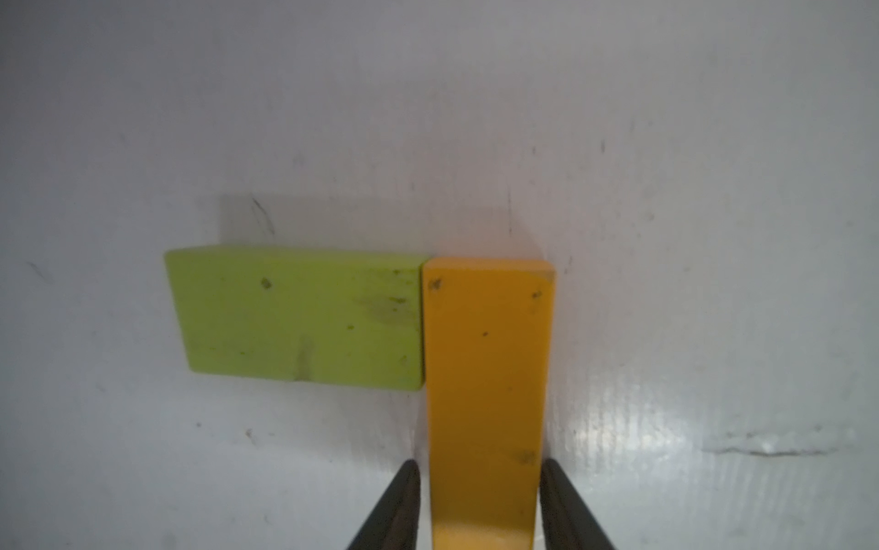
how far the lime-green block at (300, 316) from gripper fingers The gap is 0.064 metres.
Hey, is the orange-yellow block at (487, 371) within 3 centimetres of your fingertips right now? No.
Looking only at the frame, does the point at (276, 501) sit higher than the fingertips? No.
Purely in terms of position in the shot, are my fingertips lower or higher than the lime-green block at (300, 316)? The fingertips are lower in the shot.
